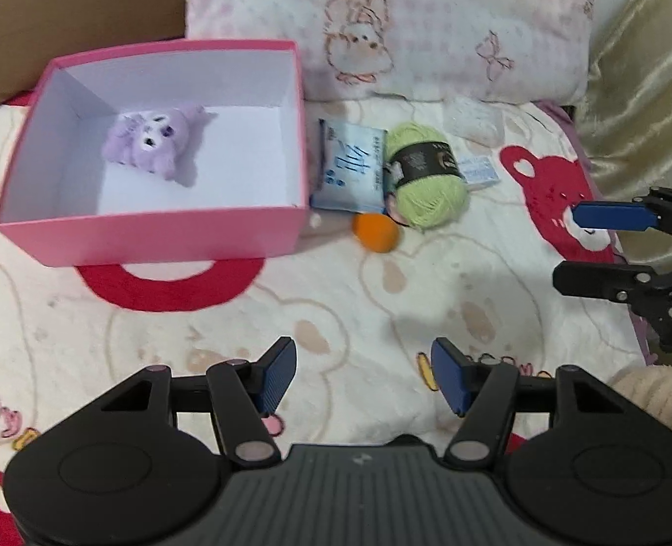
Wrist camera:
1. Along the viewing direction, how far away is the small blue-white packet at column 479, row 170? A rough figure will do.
44 cm
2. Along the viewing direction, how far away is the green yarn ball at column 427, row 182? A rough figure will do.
36 cm
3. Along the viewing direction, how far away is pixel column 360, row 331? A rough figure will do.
36 cm
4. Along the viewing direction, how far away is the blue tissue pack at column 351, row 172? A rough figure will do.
40 cm
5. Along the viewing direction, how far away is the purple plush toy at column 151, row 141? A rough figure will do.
34 cm
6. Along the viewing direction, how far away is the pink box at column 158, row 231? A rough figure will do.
28 cm
